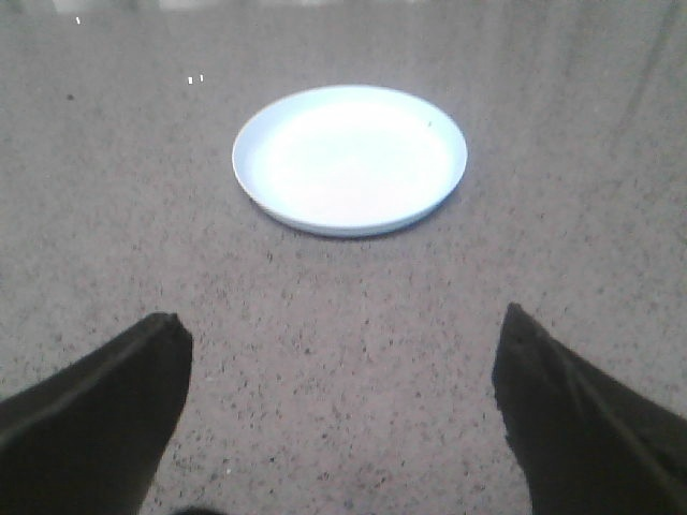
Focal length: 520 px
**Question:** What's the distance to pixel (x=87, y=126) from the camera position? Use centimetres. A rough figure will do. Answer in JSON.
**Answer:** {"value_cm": 48}

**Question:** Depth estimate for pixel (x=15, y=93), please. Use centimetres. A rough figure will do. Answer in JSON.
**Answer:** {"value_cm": 52}

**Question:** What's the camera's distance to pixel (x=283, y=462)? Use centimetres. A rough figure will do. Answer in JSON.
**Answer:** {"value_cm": 27}

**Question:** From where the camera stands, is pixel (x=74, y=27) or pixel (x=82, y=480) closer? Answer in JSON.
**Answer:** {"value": "pixel (x=82, y=480)"}

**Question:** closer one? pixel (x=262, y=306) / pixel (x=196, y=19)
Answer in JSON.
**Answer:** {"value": "pixel (x=262, y=306)"}

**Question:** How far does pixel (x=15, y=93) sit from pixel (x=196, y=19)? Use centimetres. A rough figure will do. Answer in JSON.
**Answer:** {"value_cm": 22}

